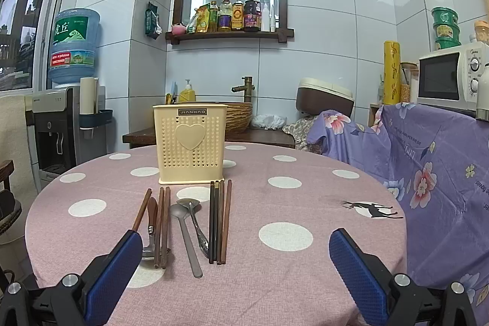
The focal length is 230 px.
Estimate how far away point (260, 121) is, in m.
1.272
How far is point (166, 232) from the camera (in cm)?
27.8
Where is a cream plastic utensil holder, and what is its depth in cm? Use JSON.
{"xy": [189, 131], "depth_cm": 42.6}
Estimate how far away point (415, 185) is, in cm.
63.4
